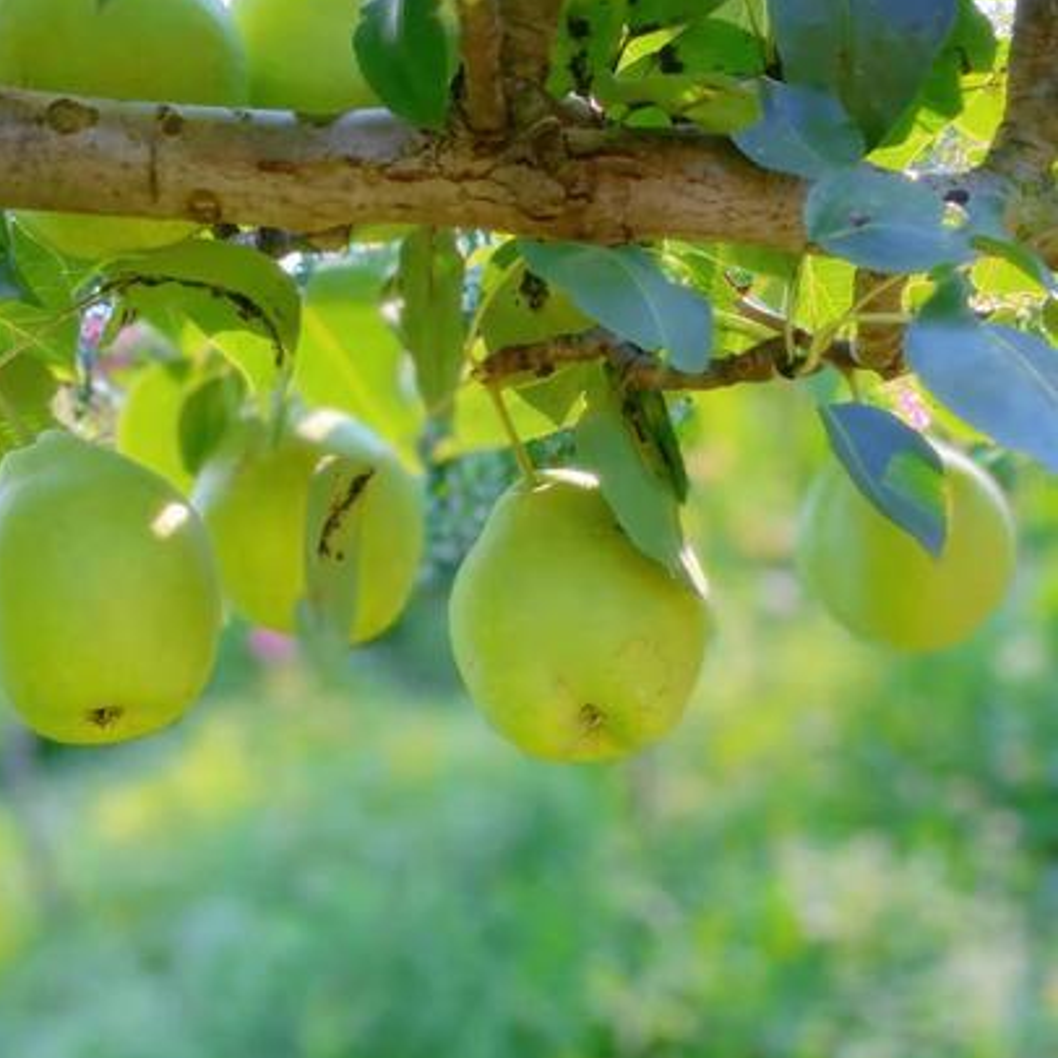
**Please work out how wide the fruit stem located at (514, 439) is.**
0.3 centimetres

